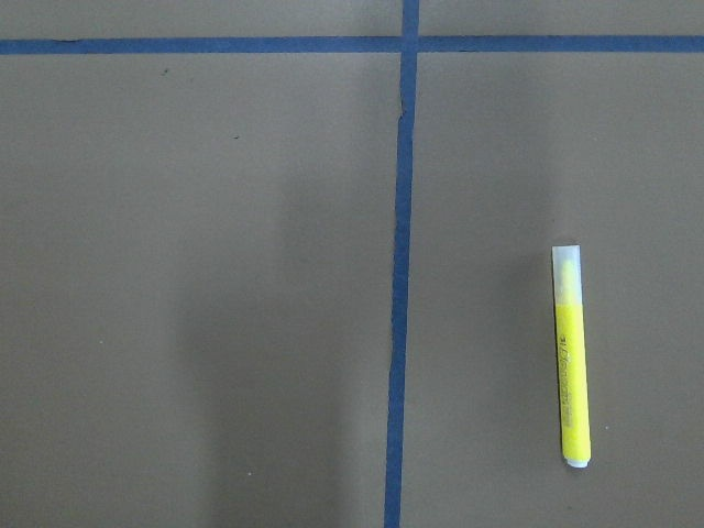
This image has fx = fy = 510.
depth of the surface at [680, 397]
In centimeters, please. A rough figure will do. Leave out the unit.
31
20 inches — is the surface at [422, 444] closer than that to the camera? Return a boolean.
true
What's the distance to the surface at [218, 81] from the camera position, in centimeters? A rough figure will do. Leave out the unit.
33
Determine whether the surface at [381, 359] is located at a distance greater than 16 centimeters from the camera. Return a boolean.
true
